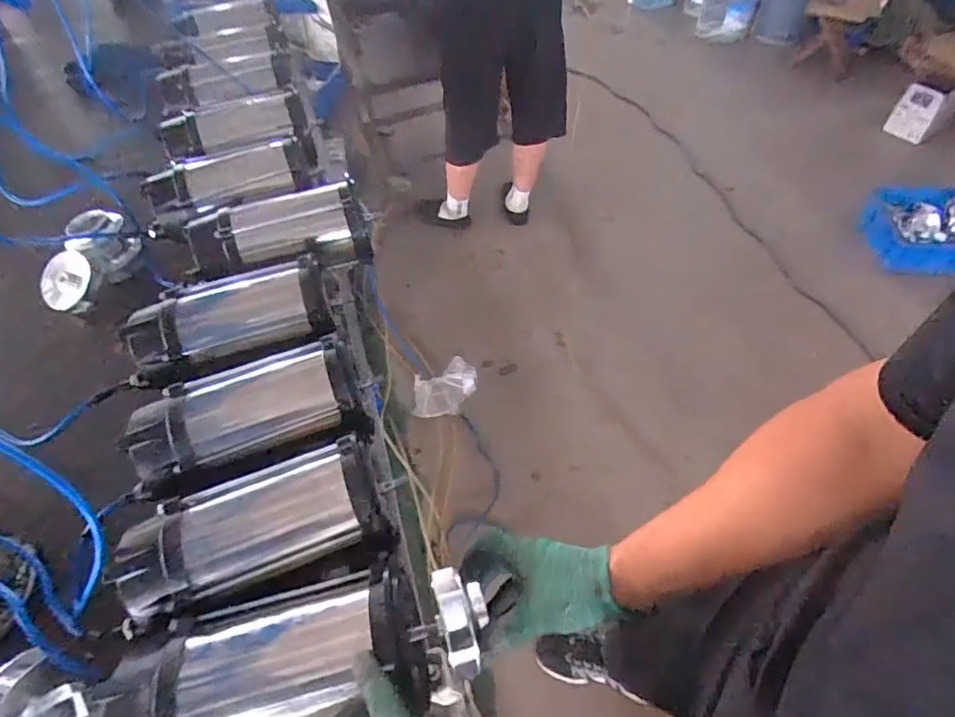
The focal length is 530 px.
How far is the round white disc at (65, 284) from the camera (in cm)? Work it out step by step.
Edge pixels: (65, 249), (65, 312)
True span ≈ 10.1 cm
Span in pixels = 312 − 249 = 63 px
Distance = focal length × true span / span in pixels = 530 × 10.1 / 63 = 85.0 cm
